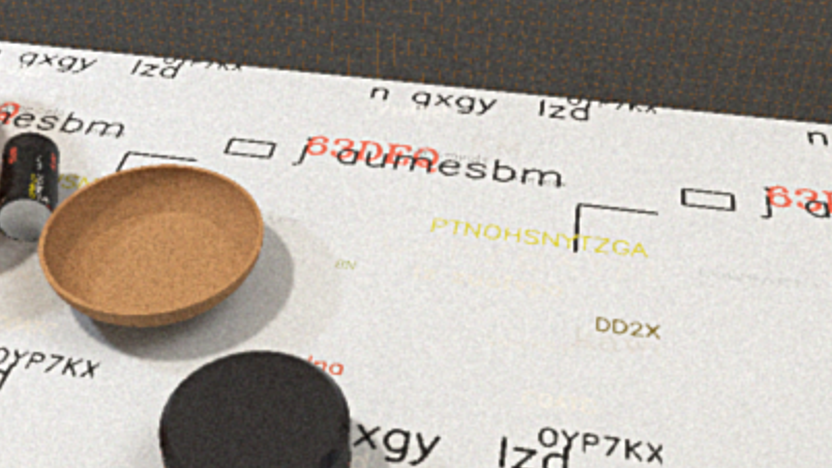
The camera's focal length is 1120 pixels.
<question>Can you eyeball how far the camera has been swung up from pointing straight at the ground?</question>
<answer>Approx. 48 degrees.</answer>
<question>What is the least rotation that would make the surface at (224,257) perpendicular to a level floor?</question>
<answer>Approx. 88 degrees.</answer>
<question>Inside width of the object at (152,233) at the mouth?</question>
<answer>Approx. 11.4 centimeters.</answer>
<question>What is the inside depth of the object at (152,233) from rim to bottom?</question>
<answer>Approx. 2.2 centimeters.</answer>
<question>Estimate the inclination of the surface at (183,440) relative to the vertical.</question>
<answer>Approx. 90 degrees.</answer>
